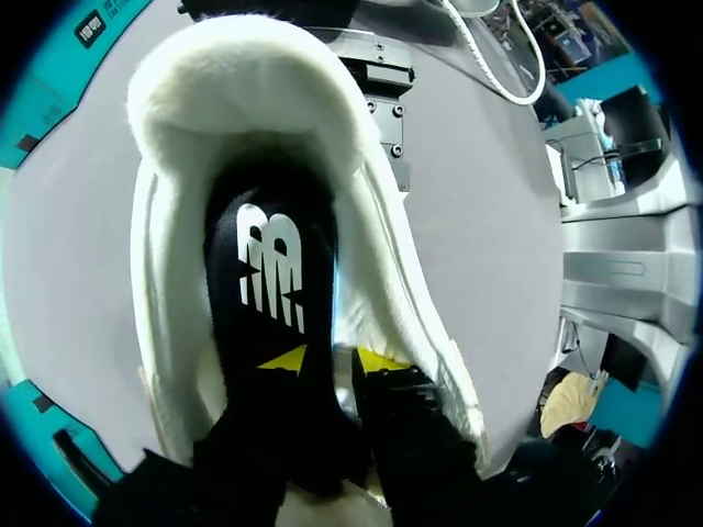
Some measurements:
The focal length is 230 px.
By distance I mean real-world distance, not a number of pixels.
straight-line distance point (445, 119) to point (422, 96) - 2.8 cm.
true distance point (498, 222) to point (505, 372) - 15.8 cm.
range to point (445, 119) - 15.9 cm.
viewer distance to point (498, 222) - 17.1 cm.
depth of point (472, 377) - 17.2 cm.
